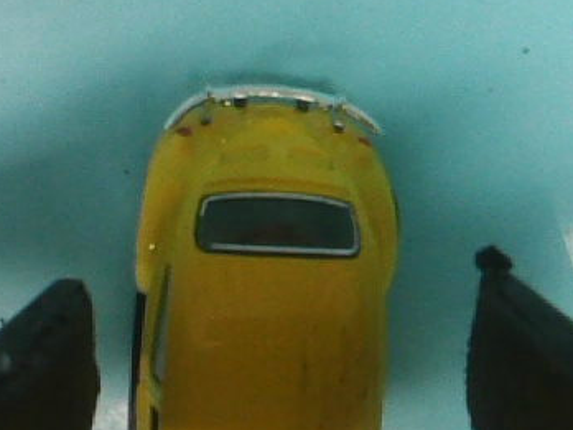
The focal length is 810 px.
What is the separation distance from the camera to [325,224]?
0.125 m

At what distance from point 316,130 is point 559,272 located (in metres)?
0.062

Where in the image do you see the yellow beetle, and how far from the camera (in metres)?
[265, 356], 0.121 metres

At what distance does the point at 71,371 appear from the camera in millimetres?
90

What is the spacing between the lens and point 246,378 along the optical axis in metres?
0.121

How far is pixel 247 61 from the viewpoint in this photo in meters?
0.154

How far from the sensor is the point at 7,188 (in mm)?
152

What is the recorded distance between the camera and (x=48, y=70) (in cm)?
15.1

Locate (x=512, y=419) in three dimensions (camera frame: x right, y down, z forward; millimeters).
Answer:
(27, 24, 100)

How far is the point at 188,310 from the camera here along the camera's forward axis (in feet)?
0.397

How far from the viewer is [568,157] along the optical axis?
0.162m

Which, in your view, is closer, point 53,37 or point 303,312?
point 303,312

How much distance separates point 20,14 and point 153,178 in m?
0.043

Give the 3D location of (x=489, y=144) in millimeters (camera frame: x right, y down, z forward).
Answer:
(40, -14, 160)

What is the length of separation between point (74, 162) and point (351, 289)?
0.062 meters

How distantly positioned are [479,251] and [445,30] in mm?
44

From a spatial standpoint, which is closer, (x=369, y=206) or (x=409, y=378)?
(x=369, y=206)
